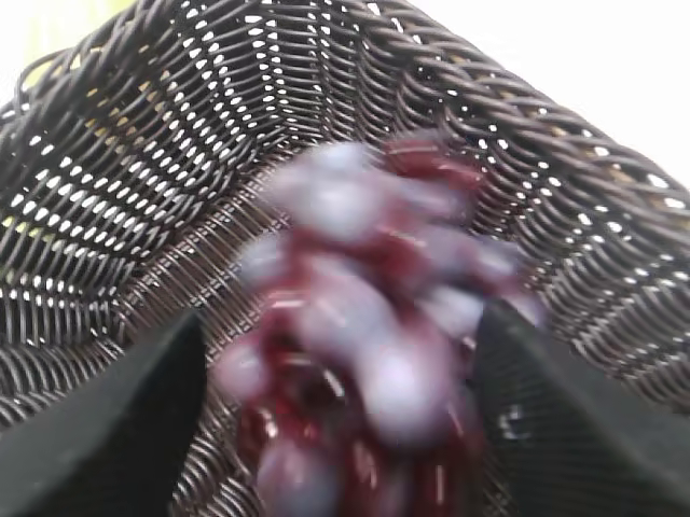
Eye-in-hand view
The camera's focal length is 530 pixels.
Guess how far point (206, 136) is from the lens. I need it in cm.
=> It's about 24.8 centimeters away.
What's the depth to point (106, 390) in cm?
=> I'd say 8.4 centimeters.
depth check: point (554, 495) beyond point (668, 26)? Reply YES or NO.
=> NO
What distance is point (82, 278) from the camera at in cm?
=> Its depth is about 23.6 centimeters.
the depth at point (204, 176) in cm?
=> Somewhere near 25.9 centimeters.
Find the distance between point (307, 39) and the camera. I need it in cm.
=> 22.1 centimeters from the camera.
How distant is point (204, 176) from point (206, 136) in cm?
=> Looks like 2.1 centimeters.
